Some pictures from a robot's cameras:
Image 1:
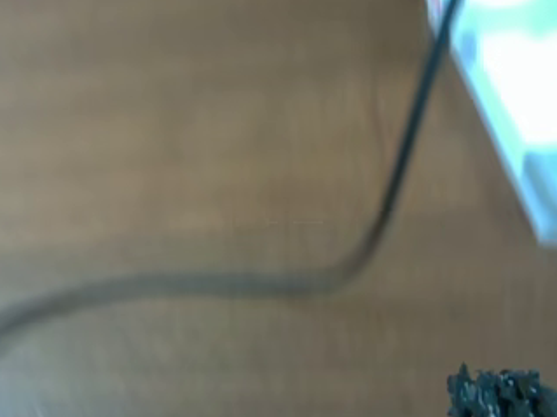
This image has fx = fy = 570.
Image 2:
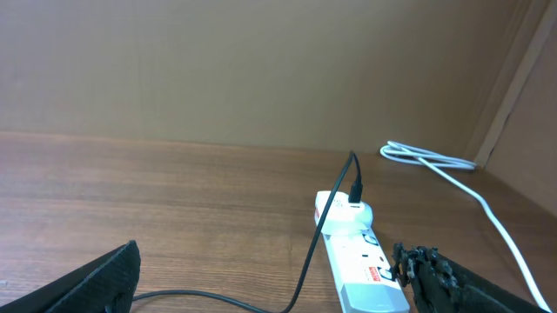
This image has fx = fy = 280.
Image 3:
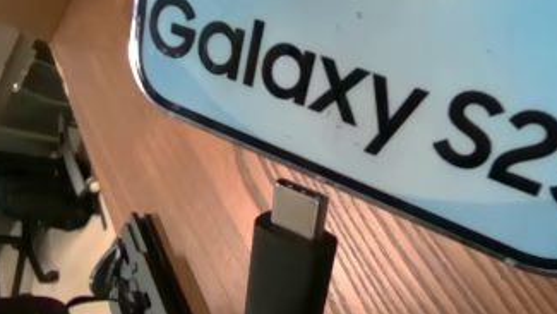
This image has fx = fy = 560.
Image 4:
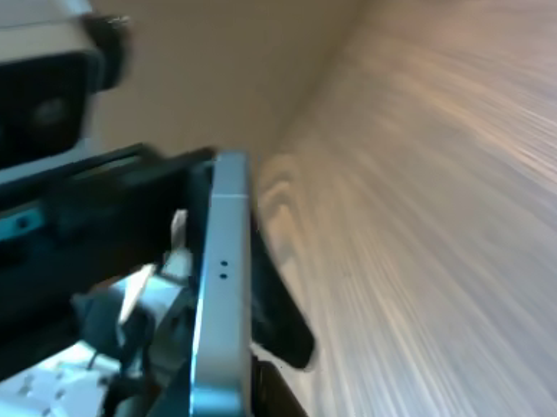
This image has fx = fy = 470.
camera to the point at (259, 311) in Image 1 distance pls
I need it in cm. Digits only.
22.1
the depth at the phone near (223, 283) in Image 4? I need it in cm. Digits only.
8.3
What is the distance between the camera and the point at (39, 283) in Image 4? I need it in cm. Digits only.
15.4
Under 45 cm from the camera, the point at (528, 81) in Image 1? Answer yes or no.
yes
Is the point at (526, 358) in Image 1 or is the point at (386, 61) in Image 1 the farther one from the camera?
point at (386, 61) in Image 1
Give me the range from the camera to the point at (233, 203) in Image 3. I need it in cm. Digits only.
42.9
